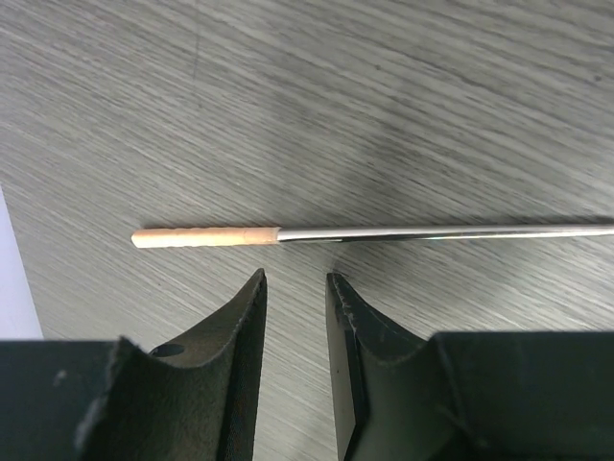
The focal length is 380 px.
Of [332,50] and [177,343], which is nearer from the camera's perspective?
[177,343]

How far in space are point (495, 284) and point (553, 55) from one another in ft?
0.230

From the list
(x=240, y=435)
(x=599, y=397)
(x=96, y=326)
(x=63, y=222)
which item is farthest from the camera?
(x=96, y=326)

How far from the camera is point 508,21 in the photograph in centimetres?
8.8

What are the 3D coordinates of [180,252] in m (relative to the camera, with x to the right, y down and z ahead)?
(-0.061, 0.009, 0.179)

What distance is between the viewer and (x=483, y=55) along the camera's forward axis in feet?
0.307

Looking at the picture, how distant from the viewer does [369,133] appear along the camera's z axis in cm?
11.5

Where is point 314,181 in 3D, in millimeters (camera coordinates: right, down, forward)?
(2, -18, 131)

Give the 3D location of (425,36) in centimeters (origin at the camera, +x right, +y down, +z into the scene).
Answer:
(3.0, -5.0, 9.6)

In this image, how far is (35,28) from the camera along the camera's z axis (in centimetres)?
14.4

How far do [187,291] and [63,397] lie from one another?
0.169 metres

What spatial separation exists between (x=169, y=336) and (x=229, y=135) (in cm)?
14.3

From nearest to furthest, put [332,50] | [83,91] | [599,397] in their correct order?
[599,397] → [332,50] → [83,91]

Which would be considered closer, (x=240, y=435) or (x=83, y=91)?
(x=240, y=435)

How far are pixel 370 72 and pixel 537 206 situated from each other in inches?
2.41

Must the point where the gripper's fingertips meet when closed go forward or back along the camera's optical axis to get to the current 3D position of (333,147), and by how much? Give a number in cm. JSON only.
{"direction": "back", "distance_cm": 2.7}

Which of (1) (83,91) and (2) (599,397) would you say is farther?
(1) (83,91)

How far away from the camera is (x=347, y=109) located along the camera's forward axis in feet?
0.374

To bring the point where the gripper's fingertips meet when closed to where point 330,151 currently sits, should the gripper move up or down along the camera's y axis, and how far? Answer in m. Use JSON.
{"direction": "up", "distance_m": 0.045}

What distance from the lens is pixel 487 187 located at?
0.360 ft

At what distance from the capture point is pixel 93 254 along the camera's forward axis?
21.0 cm

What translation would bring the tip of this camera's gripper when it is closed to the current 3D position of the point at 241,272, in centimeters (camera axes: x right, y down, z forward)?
(-2.7, 0.0, 2.1)

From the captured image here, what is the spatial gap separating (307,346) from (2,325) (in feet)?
0.840

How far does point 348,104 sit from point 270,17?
0.034 meters

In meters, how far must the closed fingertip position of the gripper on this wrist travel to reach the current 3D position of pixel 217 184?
0.049

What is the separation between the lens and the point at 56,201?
0.198 m

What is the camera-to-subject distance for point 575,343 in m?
0.035
